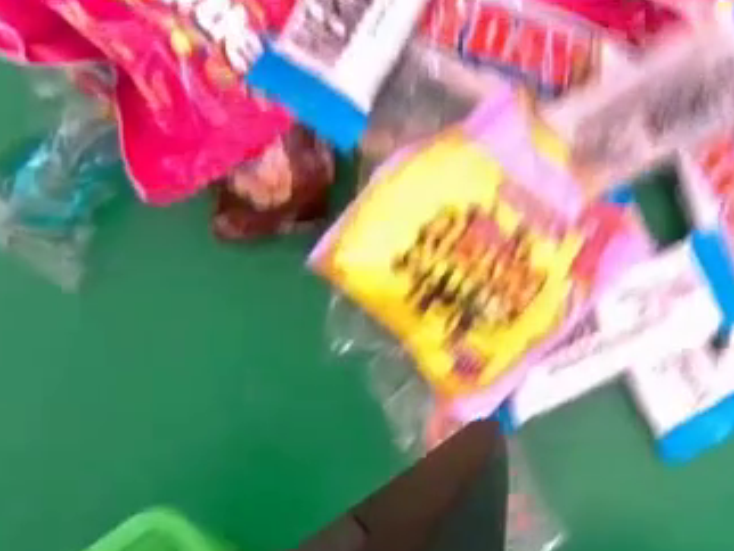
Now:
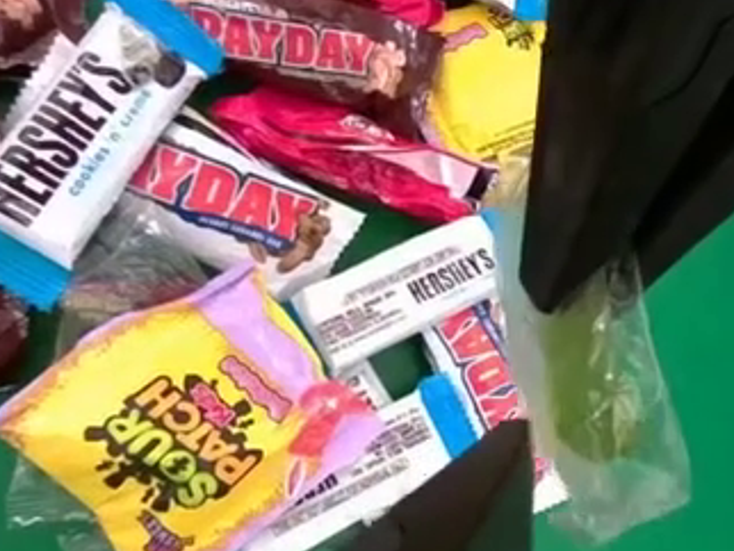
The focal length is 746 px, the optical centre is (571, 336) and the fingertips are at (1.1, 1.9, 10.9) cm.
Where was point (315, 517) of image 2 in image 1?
[582, 361]
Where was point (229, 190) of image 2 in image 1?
[505, 33]
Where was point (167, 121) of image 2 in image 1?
out of view
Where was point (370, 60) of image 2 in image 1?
out of view
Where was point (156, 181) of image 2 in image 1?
[439, 25]
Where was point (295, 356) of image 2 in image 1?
[564, 181]
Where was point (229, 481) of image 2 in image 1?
[513, 310]
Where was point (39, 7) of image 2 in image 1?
out of view
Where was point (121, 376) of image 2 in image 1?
[416, 205]
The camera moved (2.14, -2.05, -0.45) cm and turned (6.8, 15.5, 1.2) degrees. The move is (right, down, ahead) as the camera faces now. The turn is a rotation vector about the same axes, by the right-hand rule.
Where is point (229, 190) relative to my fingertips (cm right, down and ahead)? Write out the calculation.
Same point in image 1: (505, 33)
Lens distortion: small
With the camera's turn undone = (505, 33) rotated by (-6.8, -15.5, -1.2) degrees = (293, 120)
Disparity in y = 120 − 190 = -70 px
Pixels from centre = 120 − 336 = -216 px
Depth = (focal length × move down − pixels from centre × move ahead) / disparity = (746 × (-2.05) − (-216) × (-0.45)) / (-70) = (-1529.3 − 97.2) / (-70) = -1626.5 / (-70) = 23.2 cm
Right of the camera = (x − centre x) × depth / focal length = (229 − 571) × 23.2 / 746 = -10.6 cm
Down from the camera = (y − centre y) × depth / focal length = (190 − 336) × 23.2 / 746 = -4.5 cm
Offset = (right, down, depth) − fingertips = (-10.6, -4.5, 23.2) − (1.1, 1.9, 10.9) = (-11.7, -6.4, 12.3) cm
Between the fingers? no
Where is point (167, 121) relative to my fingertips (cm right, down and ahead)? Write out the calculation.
Same point in image 1: out of view, so can't triangulate
Depth by eye ≈ 21.9 cm
Right of the camera ≈ -12.0 cm
Down from the camera ≈ -6.4 cm
Offset = (right, down, depth) − fingertips = (-12.0, -6.4, 21.9) − (1.1, 1.9, 10.9) = (-13.1, -8.3, 11.0) cm
Between the fingers? no
